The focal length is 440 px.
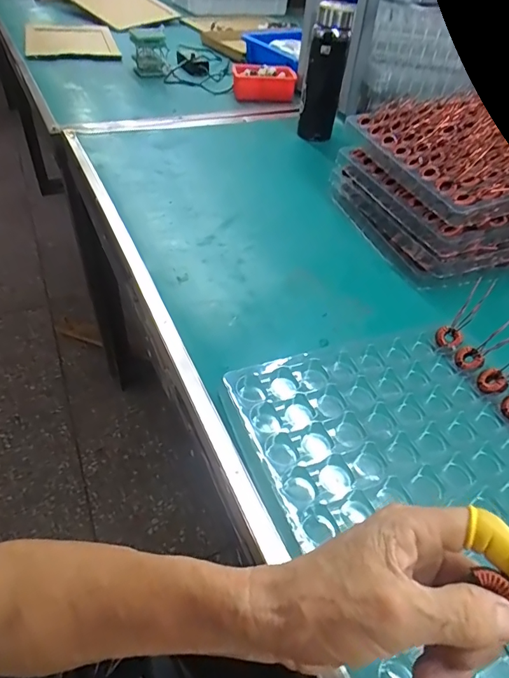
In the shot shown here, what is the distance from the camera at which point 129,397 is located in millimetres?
1278

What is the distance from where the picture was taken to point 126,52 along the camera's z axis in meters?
1.20

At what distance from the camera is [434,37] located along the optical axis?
92.7cm

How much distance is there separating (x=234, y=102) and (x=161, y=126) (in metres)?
0.28

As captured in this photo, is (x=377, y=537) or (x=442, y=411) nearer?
(x=377, y=537)

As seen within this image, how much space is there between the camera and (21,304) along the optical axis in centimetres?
149.9

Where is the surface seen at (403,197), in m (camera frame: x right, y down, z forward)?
(0.204, -0.195, 0.609)

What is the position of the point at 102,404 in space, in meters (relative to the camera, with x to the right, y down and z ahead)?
(-0.438, 0.189, 1.273)

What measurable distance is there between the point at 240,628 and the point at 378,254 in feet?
1.75

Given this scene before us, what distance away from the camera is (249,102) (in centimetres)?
106.2

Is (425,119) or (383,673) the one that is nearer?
(383,673)

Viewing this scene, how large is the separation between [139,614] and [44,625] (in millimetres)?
58

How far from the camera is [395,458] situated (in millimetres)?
388

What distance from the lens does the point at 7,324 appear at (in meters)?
1.46

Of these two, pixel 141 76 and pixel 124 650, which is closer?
pixel 124 650

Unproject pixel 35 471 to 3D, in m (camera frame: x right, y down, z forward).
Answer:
(-0.538, 0.326, 1.087)

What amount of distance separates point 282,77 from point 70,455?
1070 mm

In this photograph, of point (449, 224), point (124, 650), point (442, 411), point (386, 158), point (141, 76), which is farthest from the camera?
point (141, 76)

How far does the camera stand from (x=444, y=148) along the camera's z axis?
1.993 feet

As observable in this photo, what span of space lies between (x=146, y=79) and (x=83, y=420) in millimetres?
960

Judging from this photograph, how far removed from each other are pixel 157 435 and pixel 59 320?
618 mm

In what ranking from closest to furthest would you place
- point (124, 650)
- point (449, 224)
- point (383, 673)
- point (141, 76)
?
1. point (124, 650)
2. point (383, 673)
3. point (449, 224)
4. point (141, 76)

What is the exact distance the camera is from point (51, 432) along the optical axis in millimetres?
1162
